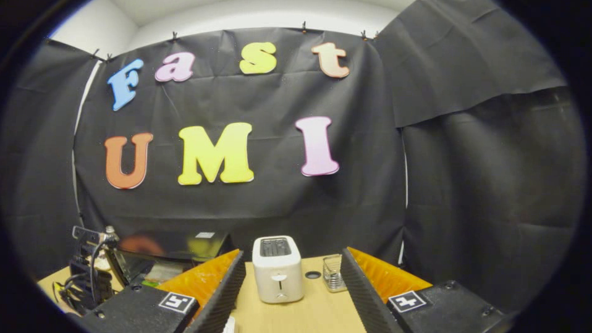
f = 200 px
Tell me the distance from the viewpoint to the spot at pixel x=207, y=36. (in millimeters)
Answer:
844 millimeters.
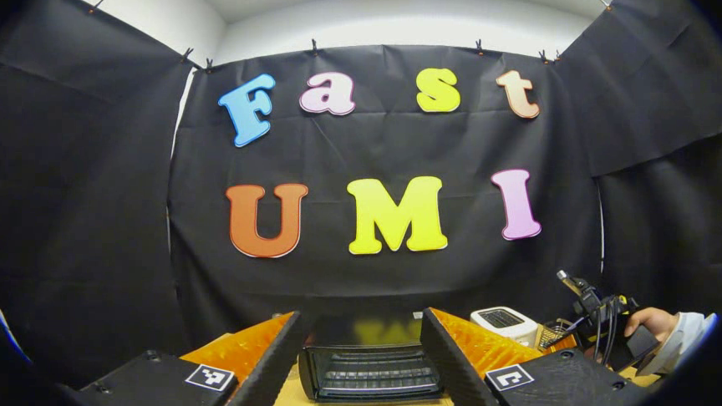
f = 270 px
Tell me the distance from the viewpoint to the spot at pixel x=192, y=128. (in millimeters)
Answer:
945 millimeters.
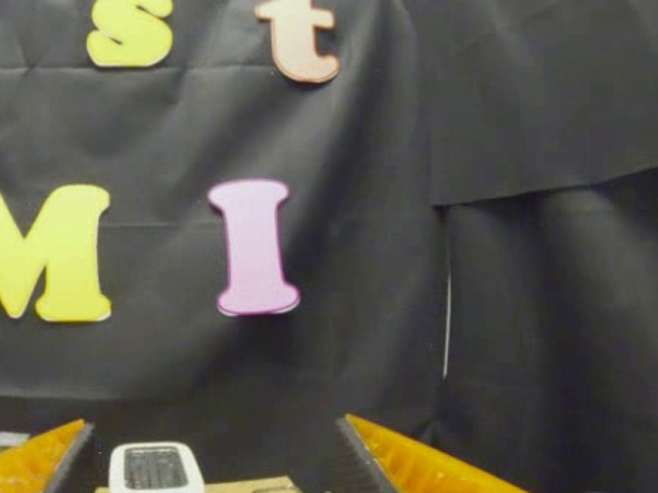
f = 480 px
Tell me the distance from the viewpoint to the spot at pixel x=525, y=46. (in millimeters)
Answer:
788 millimeters.
